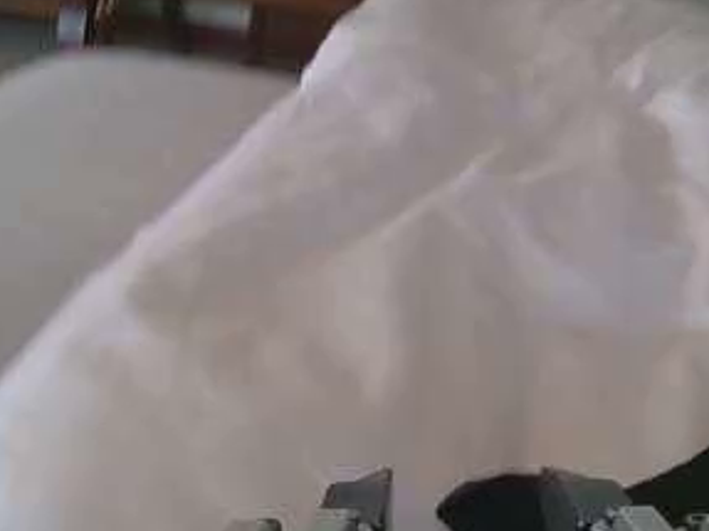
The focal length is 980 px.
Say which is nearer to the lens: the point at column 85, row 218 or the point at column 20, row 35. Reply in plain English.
Between the point at column 20, row 35 and the point at column 85, row 218, the nearer to the camera turns out to be the point at column 85, row 218.
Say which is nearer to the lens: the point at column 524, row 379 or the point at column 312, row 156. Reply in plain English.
Between the point at column 312, row 156 and the point at column 524, row 379, the nearer to the camera turns out to be the point at column 524, row 379.
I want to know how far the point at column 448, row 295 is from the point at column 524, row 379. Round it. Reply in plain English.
The direct distance between the point at column 448, row 295 and the point at column 524, row 379 works out to 0.06 m.
